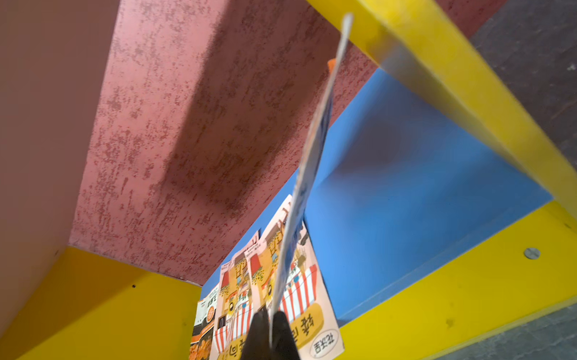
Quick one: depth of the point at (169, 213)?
~62.4cm.
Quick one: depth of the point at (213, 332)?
~33.5cm.
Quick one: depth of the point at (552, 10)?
~30.6cm.
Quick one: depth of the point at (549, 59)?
~28.6cm.
